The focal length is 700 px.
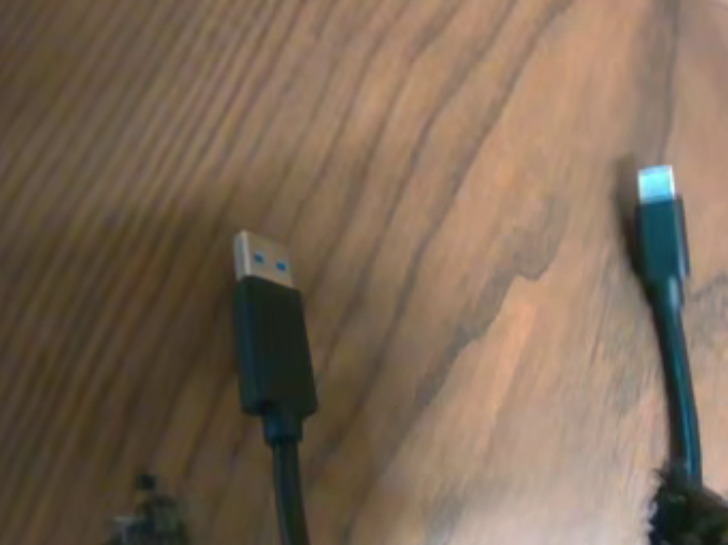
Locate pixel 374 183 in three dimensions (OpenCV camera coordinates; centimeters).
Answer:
(0.3, -2.1, 17.0)

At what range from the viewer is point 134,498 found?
148 mm

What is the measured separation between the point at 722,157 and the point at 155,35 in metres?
0.146

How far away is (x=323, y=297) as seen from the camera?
6.37 inches

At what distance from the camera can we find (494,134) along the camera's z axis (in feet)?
0.571

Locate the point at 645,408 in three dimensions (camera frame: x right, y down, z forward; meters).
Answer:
(0.066, 0.032, 0.158)

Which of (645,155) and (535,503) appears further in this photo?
(645,155)

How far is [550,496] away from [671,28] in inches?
4.98

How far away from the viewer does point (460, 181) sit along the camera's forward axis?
0.560 feet

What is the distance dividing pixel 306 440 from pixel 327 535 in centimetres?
2.1

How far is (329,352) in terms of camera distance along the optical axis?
0.158 metres

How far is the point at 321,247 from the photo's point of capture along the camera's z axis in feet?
0.541

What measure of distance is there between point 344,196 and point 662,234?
77mm

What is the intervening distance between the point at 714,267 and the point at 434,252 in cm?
7.0

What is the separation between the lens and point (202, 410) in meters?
0.153

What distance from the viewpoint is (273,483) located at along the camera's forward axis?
5.90 inches

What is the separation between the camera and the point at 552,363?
0.160 meters

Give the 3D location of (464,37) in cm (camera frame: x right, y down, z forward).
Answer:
(2.6, -6.0, 18.1)

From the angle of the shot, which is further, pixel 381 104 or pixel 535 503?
pixel 381 104

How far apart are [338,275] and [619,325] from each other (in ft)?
0.223
